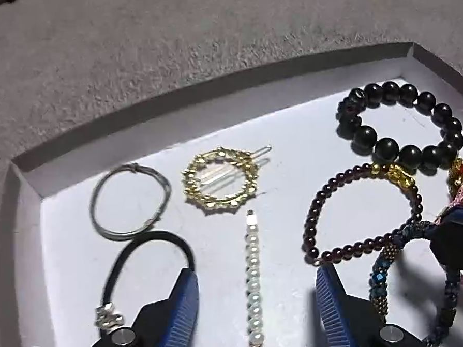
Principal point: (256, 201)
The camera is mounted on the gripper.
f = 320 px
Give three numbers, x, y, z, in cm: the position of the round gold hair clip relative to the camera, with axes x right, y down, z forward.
(-0.9, -1.9, 17.4)
